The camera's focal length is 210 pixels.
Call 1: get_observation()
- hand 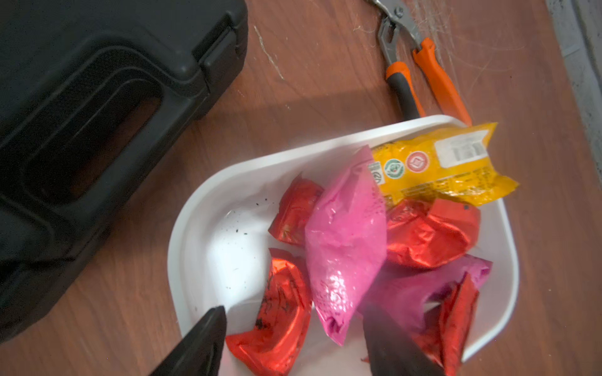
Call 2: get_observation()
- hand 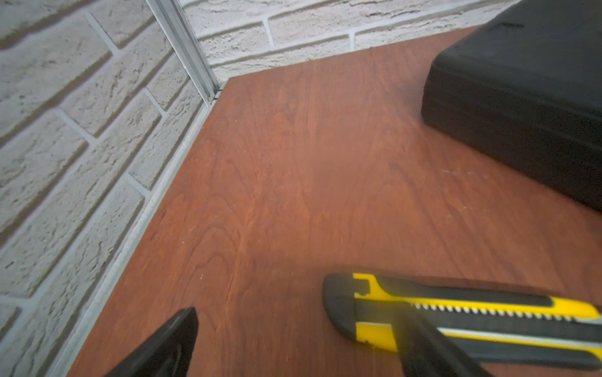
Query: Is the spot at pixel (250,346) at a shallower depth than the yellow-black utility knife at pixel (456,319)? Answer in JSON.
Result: {"answer": false}
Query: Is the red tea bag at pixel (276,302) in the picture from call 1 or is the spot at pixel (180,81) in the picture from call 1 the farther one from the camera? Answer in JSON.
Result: {"answer": "red tea bag at pixel (276,302) in the picture from call 1"}
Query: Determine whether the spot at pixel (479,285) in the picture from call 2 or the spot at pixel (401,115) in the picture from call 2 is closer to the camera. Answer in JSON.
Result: {"answer": "spot at pixel (479,285) in the picture from call 2"}
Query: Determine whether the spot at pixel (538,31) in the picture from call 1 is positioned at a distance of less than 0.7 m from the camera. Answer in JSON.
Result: {"answer": true}
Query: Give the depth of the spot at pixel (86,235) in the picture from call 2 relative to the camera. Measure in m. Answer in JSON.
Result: {"answer_m": 0.248}
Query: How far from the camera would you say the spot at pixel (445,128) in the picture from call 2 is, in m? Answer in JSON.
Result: {"answer_m": 0.205}
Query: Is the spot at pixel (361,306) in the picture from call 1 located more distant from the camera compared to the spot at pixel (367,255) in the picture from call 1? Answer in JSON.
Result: {"answer": true}
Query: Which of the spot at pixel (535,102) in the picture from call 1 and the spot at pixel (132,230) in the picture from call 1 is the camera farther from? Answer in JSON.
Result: {"answer": "spot at pixel (535,102) in the picture from call 1"}
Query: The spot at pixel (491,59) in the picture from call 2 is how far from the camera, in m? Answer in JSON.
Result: {"answer_m": 0.164}
